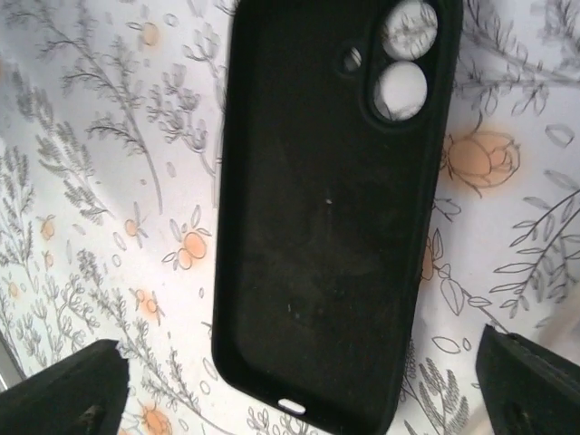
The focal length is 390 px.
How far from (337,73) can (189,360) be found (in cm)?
14.5

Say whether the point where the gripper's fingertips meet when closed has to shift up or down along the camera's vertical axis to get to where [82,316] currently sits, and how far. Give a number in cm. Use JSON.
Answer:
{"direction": "down", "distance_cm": 2.3}

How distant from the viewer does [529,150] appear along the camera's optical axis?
0.343 feet

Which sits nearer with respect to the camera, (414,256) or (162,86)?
(414,256)

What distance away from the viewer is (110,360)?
0.296 feet

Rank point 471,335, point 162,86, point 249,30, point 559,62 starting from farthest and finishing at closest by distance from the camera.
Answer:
point 162,86, point 249,30, point 471,335, point 559,62

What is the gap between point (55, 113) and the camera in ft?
0.694

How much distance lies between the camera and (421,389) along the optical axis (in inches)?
5.14

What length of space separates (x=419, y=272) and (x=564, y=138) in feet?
0.180

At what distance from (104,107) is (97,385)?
147 mm

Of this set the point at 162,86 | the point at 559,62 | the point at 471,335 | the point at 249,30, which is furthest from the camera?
the point at 162,86

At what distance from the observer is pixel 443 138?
0.377ft

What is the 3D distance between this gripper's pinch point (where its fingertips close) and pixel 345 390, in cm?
6.1

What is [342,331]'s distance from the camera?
0.465 ft

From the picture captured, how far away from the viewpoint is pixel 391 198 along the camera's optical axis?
0.411 ft

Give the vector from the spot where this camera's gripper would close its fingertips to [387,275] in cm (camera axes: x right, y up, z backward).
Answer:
(2.8, 1.5, -3.5)

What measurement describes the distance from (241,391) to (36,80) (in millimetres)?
196

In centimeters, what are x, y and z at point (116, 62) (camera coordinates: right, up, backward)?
(-8.0, 7.2, -18.2)

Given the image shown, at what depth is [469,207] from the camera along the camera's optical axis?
11.5 centimetres

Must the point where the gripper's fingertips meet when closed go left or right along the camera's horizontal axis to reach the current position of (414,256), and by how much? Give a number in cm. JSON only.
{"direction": "right", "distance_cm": 3.5}

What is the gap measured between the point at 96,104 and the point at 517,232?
0.191 meters

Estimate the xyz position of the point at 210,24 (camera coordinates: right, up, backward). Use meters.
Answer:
(-0.031, 0.075, -0.152)

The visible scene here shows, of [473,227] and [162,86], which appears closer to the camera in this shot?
[473,227]

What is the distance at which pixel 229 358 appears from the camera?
17.2 centimetres

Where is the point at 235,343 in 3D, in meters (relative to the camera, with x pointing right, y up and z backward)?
(-0.024, -0.055, -0.171)

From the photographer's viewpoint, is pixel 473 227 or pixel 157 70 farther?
pixel 157 70

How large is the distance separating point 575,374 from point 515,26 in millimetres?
87
